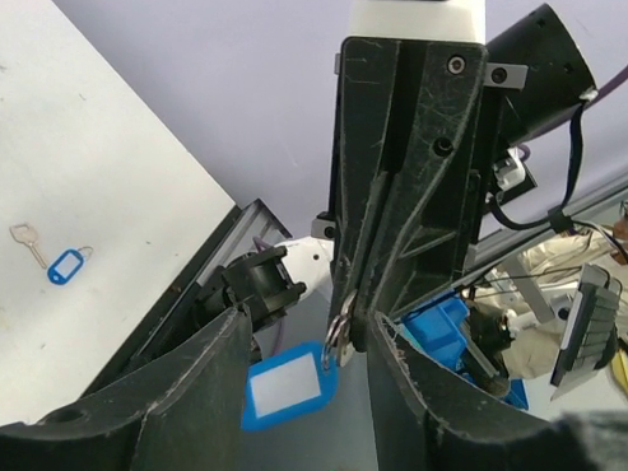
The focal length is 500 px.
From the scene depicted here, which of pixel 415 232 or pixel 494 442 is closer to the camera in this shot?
pixel 494 442

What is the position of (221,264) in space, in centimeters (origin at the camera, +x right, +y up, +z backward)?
(-13.2, -4.1, -71.5)

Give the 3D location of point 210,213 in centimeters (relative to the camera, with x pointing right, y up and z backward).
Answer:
(-15.4, 3.3, -75.9)

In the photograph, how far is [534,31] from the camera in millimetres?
269

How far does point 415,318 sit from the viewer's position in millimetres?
1121

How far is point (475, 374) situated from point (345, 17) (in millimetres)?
1276

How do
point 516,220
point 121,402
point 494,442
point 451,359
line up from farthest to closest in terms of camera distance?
point 451,359, point 516,220, point 121,402, point 494,442

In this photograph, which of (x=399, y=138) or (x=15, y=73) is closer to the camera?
(x=399, y=138)

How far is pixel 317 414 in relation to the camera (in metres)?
0.711

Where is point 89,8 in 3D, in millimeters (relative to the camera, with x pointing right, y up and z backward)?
(-341, 345, -779)

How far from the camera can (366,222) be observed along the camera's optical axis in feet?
0.597

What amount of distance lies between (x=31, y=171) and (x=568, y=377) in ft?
2.346

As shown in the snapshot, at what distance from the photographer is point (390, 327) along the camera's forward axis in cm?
12.4

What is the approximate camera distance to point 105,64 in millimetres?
748

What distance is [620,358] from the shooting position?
2468mm

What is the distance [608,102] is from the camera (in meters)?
0.673

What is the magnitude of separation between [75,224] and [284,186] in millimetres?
371

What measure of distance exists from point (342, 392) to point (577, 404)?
7.301 feet

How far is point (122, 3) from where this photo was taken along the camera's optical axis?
76.6 centimetres

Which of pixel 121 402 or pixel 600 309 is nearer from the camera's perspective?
pixel 121 402

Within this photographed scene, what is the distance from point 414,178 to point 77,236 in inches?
18.63

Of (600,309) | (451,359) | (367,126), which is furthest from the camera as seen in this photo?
(451,359)

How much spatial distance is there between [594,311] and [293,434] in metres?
0.429
